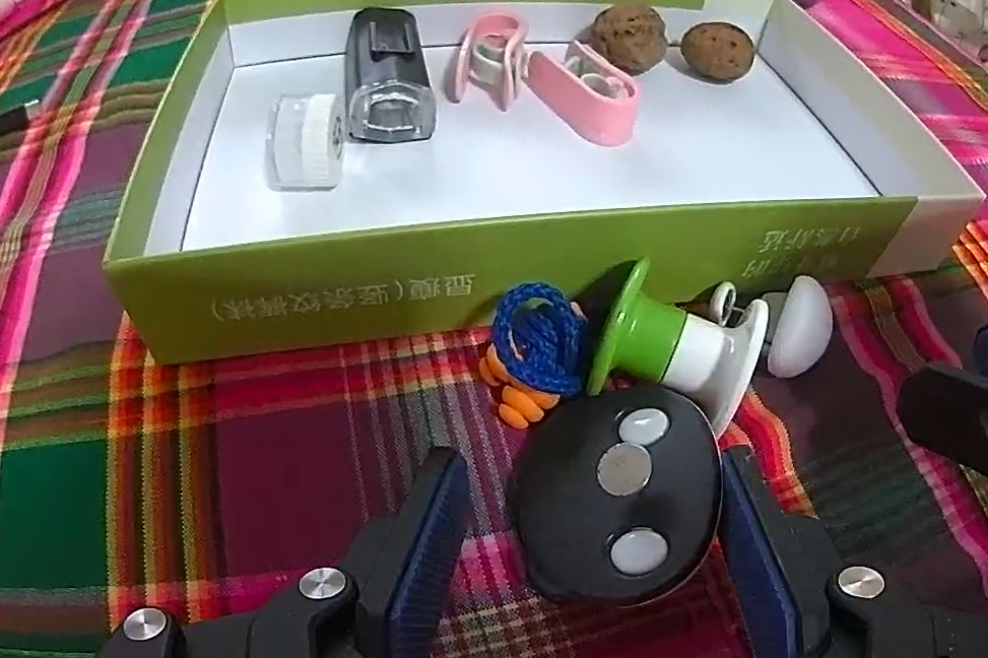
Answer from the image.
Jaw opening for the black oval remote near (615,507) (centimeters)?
The real width of the black oval remote near (615,507) is roughly 4.0 cm.

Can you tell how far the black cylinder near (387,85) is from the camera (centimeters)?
The black cylinder near (387,85) is at a depth of 17.4 cm.

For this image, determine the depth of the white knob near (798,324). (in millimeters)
The distance from the camera to the white knob near (798,324) is 139 mm.

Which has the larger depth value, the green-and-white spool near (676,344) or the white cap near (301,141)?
Of the green-and-white spool near (676,344) and the white cap near (301,141), the more remote from the camera is the white cap.

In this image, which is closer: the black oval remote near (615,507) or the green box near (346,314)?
Comparing the black oval remote near (615,507) with the green box near (346,314), the nearer to the camera is the black oval remote.

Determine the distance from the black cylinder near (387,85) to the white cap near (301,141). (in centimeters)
Taking depth into account, the black cylinder near (387,85) and the white cap near (301,141) are 3.6 cm apart.

